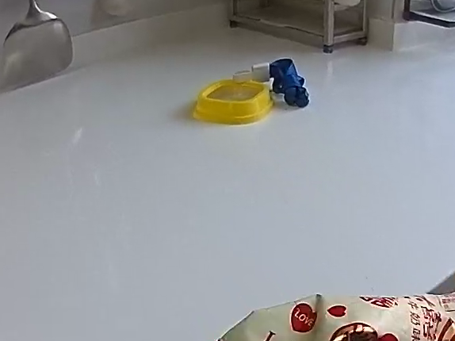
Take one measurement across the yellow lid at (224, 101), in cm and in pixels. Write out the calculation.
Physical span ≈ 7.2 cm
Opposite edges: (196, 101), (273, 101)
Span in pixels = 273 − 196 = 77 px
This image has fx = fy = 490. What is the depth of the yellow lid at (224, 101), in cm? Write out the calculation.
Depth = focal length × physical span ÷ span in pixels = 490 × 7.2 ÷ 77 = 45.8 cm
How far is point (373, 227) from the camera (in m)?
0.307
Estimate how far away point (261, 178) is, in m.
0.355
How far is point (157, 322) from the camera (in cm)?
24.4
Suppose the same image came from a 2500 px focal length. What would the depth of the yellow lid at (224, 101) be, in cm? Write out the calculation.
Depth = focal length × physical span ÷ span in pixels = 2500 × 7.2 ÷ 77 = 233.8 cm
